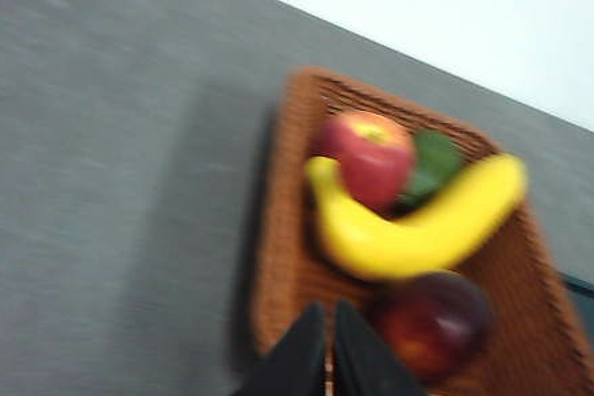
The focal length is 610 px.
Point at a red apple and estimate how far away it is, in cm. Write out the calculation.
Pixel: (371, 147)
Edges: (321, 128), (406, 179)
Size in pixels = sqrt((406 - 321)^2 + (179 - 128)^2) = 99 px
True size: about 6.6 cm
Distance = focal length * true size / size in pixels = 610 * 6.6 / 99 = 40.7 cm
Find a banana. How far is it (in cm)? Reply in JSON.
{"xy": [378, 249], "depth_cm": 35.7}
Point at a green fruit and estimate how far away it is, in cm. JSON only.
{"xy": [437, 157], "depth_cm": 44.9}
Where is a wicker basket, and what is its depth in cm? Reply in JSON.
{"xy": [533, 393], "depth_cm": 34.5}
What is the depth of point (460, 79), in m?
0.786
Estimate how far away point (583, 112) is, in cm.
82.8
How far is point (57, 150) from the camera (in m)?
0.378
